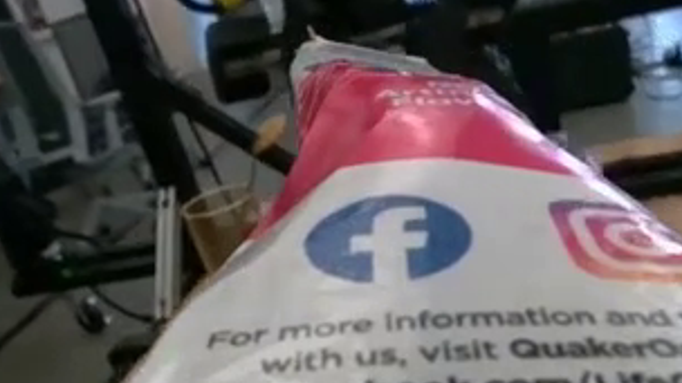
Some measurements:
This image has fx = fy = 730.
Checking: how far is pixel 151,155 from my camera right now, in meters? Digits only.
0.84
Checking: how far is pixel 3,110 from my camera right now, in meters? Digits only.
3.41
Checking: how far is pixel 5,375 from my camera right now, in meters? Digits only.
2.74
